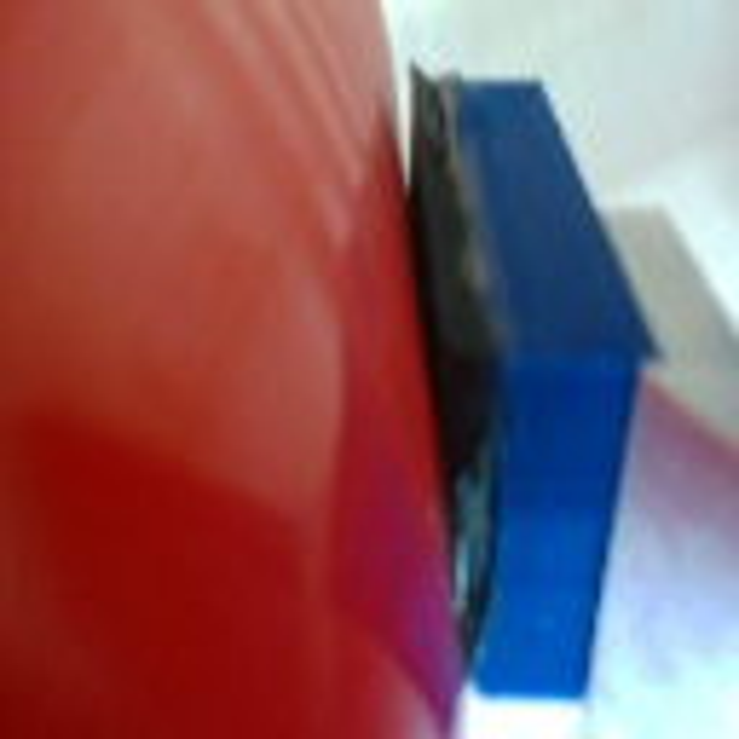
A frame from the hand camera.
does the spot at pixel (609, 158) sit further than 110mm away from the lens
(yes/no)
Yes
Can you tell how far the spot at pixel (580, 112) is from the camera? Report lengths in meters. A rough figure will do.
0.20m from the camera.
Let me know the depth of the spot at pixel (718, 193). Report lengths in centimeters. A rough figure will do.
I'd say 22cm.
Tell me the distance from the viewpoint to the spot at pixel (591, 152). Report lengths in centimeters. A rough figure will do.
About 20cm from the camera.
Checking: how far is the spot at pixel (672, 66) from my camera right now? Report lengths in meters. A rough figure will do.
The camera is 0.19m from the spot at pixel (672, 66).
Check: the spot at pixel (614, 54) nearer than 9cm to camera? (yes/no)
No
